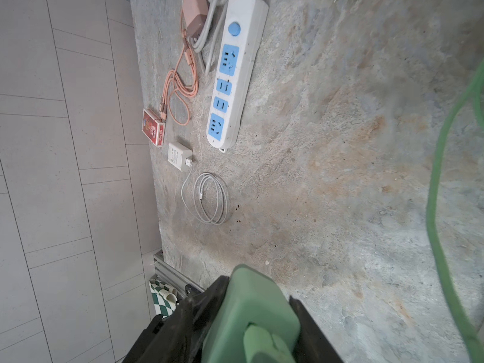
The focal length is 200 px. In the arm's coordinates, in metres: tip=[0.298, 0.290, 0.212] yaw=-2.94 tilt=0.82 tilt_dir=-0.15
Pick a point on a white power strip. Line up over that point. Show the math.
White power strip: at (247, 13)
Going straight down, the gripper lands at: (367, 213)
Offset right in the picture: about -0.156 m
Offset up in the picture: about 0.231 m
Picture right, in the arm's axes = (cos(yaw), sin(yaw)) = (cos(-2.94), sin(-2.94)) = (-0.980, -0.200)
Picture up, in the arm's axes = (-sin(yaw), cos(yaw)) = (0.200, -0.980)
Move = offset right * picture right + offset up * picture up = -0.156 * (-0.980, -0.200) + 0.231 * (0.200, -0.980) = (0.199, -0.195) m
New position = tip + move = (0.298, 0.290) + (0.199, -0.195) = (0.497, 0.095) m
Distance to move = sqrt(0.199^2 + (-0.195)^2) = 0.279 m
Lined up to begin with (within 0.02 m)? 0.279 >= 0.02, so no
